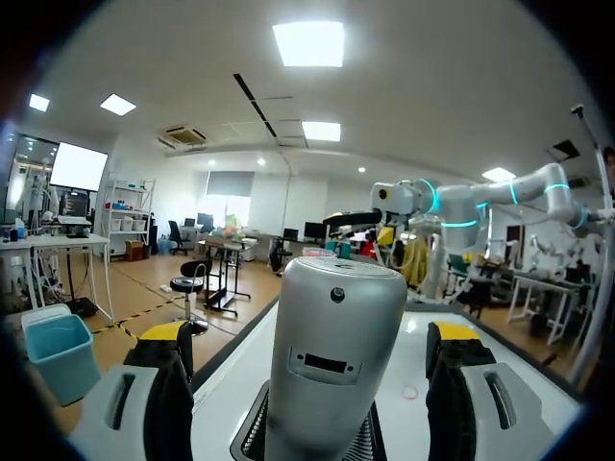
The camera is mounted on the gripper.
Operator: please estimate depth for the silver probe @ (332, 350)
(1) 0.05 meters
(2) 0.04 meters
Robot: 1
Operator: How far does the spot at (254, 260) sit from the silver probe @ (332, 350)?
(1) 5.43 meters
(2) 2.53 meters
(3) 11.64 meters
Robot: 1
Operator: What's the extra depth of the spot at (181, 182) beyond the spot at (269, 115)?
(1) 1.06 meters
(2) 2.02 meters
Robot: 2
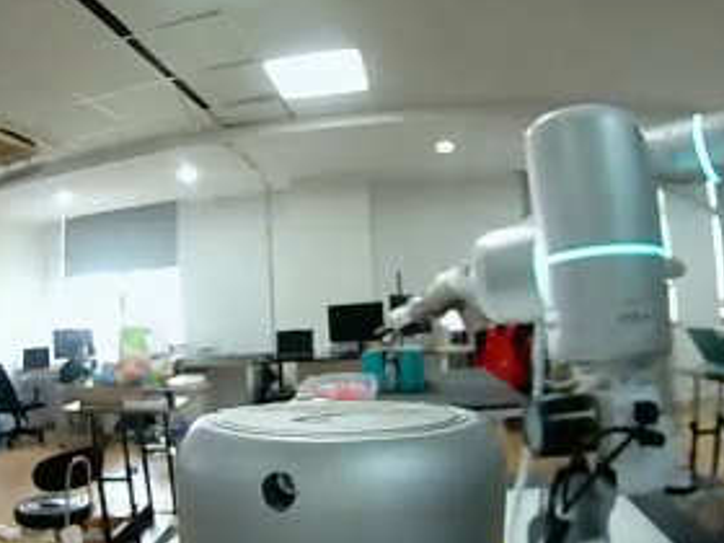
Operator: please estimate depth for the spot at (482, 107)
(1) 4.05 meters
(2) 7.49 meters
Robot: 1
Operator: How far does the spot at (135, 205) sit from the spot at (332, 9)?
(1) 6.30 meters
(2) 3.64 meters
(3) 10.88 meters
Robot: 2
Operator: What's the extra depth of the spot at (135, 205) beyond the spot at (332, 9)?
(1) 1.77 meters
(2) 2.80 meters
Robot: 2
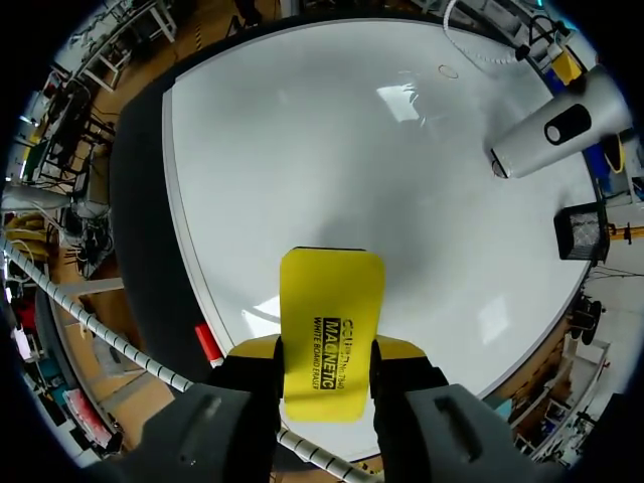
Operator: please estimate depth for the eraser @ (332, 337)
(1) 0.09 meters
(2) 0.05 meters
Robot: 1
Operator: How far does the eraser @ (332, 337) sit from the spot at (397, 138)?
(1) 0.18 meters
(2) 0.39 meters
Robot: 1
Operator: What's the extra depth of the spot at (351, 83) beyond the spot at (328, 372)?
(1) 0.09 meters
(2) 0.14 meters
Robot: 1
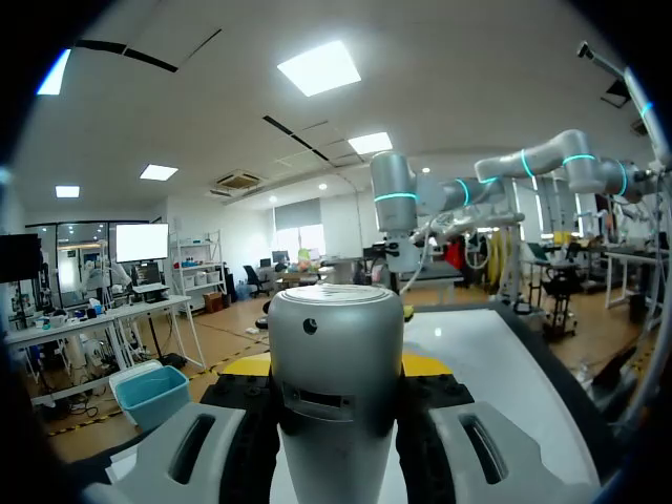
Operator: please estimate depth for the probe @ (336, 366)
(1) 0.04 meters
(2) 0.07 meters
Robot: 2
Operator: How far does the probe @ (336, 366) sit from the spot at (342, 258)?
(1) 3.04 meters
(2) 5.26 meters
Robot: 2
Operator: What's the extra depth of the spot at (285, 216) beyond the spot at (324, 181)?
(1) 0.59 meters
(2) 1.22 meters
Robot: 2
